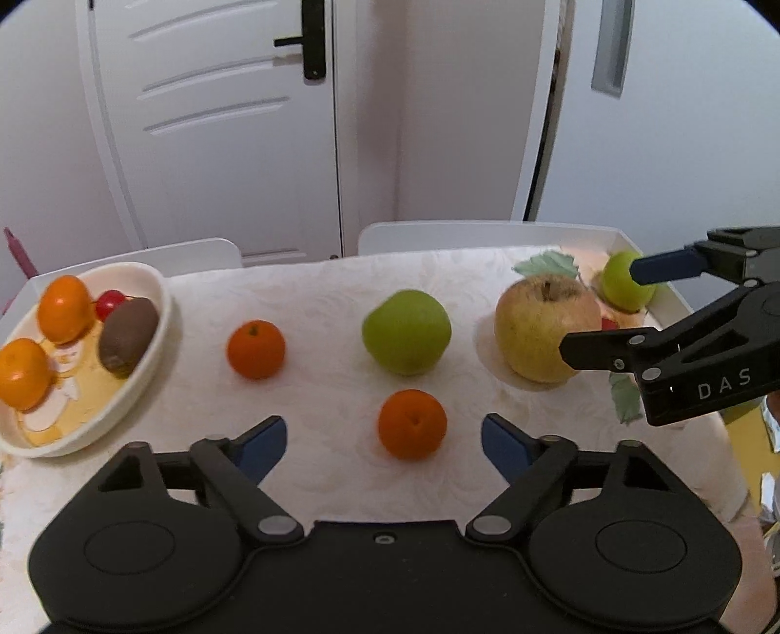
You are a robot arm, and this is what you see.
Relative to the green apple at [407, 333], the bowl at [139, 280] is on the left in the image.
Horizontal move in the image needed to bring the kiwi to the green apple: right.
